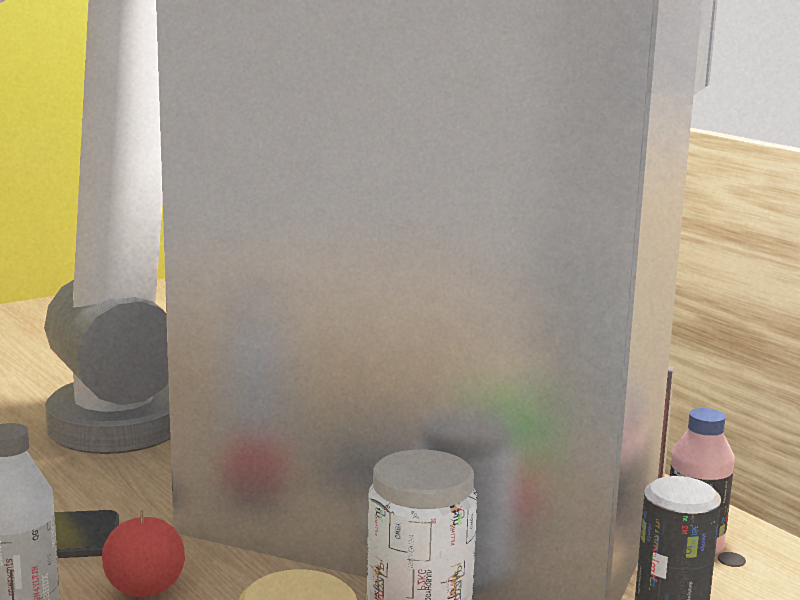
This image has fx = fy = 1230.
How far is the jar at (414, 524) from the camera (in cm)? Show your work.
True size ≈ 7.8 cm
Endpoints: (368, 524), (475, 525)
Size in the image = √((475 - 368)² + (525 - 524)²) = 107 px
Depth = focal length × true size / size in the image = 1230 × 7.8 / 107 = 89.7 cm
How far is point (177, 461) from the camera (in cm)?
105.2
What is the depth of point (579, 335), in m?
0.882
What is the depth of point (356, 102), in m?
0.901
